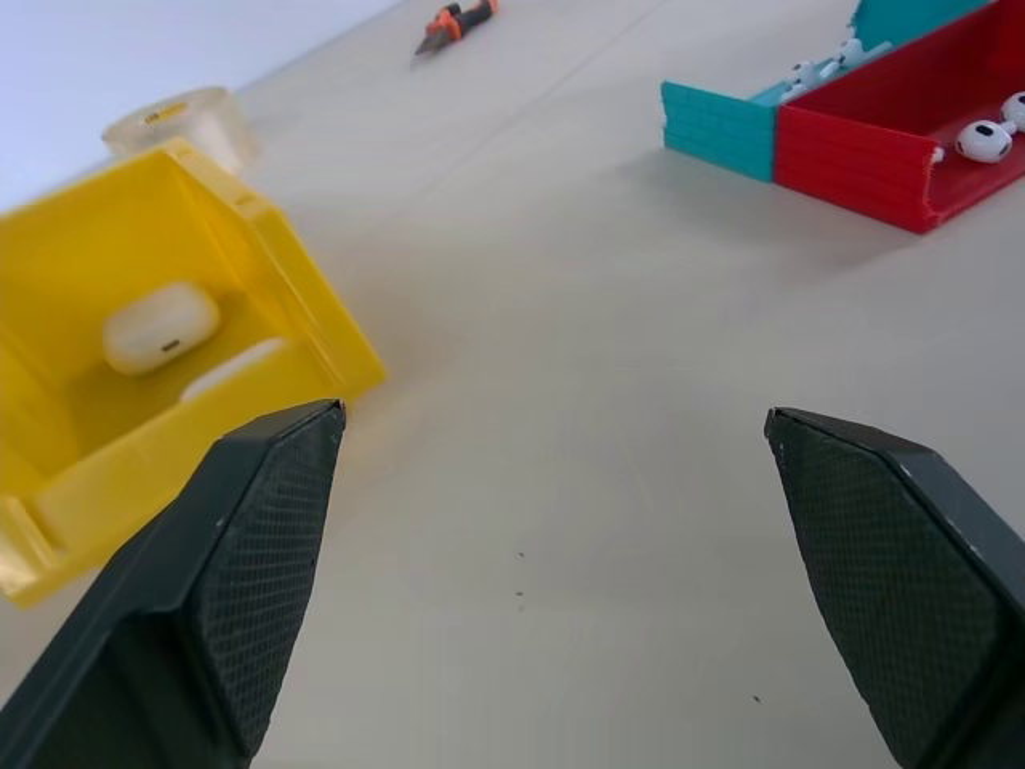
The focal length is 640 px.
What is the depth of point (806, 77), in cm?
30.2
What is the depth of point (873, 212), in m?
0.259
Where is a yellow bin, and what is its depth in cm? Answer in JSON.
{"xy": [303, 306], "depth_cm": 22.8}
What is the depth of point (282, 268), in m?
0.225
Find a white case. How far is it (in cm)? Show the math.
Pixel: (160, 326)
Endpoints: (105, 355), (214, 300)
Apparent size = sqrt((214 - 105)**2 + (355 - 300)**2) = 122 px
True size ~ 5.3 cm
Distance from the camera = focal length * true size / apparent size = 640 * 5.3 / 122 = 27.8 cm
